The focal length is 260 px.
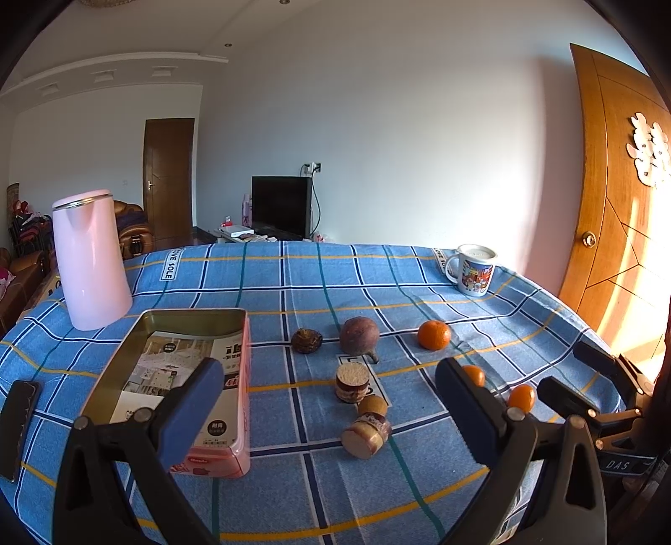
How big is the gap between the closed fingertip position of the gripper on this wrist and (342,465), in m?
0.120

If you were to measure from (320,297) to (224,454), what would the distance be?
0.334 metres

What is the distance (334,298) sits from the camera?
45.4cm

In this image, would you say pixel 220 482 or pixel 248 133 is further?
pixel 248 133

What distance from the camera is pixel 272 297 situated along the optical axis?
0.436 m

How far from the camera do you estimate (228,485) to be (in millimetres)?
144

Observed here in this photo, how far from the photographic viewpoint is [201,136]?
328.2 centimetres

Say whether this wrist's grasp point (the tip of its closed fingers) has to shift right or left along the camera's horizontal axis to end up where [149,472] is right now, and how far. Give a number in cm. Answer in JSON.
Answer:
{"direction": "left", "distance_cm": 4.4}

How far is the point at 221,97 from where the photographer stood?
8.523 ft

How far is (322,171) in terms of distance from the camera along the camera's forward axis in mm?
1721

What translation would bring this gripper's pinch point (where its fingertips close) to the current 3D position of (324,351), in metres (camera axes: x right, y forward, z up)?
(-0.004, 0.190, -0.047)

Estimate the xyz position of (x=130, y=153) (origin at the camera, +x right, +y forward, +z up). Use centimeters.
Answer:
(-302.9, 265.3, 204.7)

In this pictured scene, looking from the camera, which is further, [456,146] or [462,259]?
[456,146]

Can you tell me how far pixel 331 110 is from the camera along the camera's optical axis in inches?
59.42

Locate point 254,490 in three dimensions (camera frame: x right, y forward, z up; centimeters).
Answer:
(-5.6, 14.4, -15.6)

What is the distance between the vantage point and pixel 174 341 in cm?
29.5

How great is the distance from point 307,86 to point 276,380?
7.084ft

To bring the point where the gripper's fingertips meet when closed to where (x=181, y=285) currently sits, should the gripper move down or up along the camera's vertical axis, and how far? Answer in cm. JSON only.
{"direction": "up", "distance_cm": 3.8}

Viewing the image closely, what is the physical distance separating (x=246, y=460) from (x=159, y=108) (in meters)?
4.699

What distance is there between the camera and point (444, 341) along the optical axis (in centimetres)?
31.6

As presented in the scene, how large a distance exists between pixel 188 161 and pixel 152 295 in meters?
4.284

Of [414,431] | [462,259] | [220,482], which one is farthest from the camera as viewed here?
[462,259]

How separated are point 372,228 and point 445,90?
0.971 meters

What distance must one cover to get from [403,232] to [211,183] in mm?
3008

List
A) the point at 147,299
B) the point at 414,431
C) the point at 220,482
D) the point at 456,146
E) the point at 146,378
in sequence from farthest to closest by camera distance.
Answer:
1. the point at 456,146
2. the point at 147,299
3. the point at 146,378
4. the point at 414,431
5. the point at 220,482

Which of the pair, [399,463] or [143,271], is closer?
[399,463]

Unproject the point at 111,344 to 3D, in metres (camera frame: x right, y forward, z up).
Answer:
(-0.308, 0.262, -0.082)
